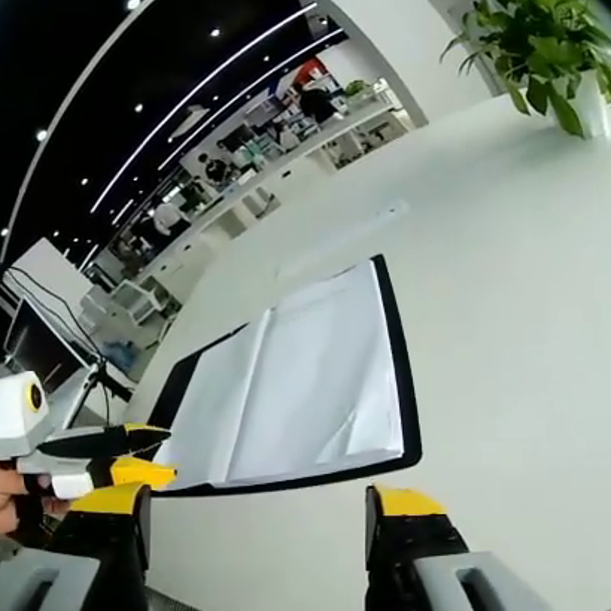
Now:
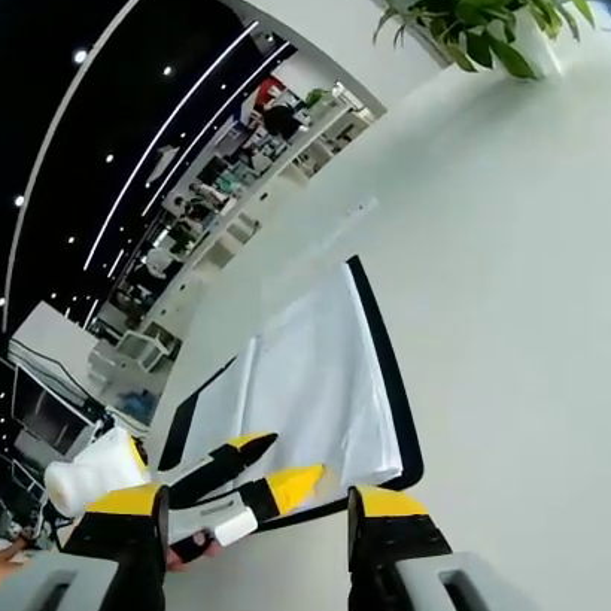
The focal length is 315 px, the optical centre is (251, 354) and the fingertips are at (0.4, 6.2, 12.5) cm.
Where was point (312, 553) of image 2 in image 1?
[313, 517]
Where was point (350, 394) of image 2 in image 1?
[361, 380]
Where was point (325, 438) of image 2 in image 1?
[332, 415]
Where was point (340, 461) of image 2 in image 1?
[345, 437]
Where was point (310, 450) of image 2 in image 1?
[317, 423]
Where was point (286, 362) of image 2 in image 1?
[300, 340]
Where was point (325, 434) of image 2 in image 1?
[332, 411]
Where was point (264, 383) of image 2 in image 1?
[275, 355]
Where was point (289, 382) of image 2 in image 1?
[301, 358]
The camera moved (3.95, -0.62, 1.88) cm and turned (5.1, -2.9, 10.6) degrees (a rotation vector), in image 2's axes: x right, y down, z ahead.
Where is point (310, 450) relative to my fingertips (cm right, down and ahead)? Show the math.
Match in image 1: (317, 423)
Lens distortion: small
With the camera's turn undone = (317, 423) rotated by (-5.1, 2.9, -10.6) degrees = (350, 439)
Shift in x = 350 - 310 = 40 px
Pixels from centre = 350 - 251 = 99 px
Depth = (focal length × move right - pixels from centre × move ahead) / shift = (315 × 3.95 - 99 × 1.88) / 40 = (1244.25 - 186.12) / 40 = 1058.13 / 40 = 26.5 cm
Right of the camera ≈ 5.3 cm
Down from the camera ≈ 8.5 cm
From the fingertips = (right, down, depth) - fingertips = (5.3, 8.5, 26.5) - (0.4, 6.2, 12.5) = (4.9, 2.3, 14.0) cm
Between the fingers? no
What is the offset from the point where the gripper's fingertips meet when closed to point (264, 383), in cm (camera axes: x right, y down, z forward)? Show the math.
Match in image 1: (275, 355)
Lens distortion: small
With the camera's turn undone = (275, 355) rotated by (-5.1, 2.9, -10.6) degrees = (294, 377)
Shift in x = 294 - 264 = 30 px
Pixels from centre = 294 - 251 = 43 px
Depth = (focal length × move right - pixels from centre × move ahead) / shift = (315 × 3.95 - 43 × 1.88) / 30 = (1244.25 - 80.84) / 30 = 1163.41 / 30 = 38.8 cm
Right of the camera = (x - centre x) × depth / focal length = (264 - 251) × 38.8 / 315 = 1.6 cm
Down from the camera = (y - centre y) × depth / focal length = (383 - 354) × 38.8 / 315 = 3.6 cm
From the fingertips = (right, down, depth) - fingertips = (1.6, 3.6, 38.8) - (0.4, 6.2, 12.5) = (1.2, -2.6, 26.3) cm
Between the fingers? no
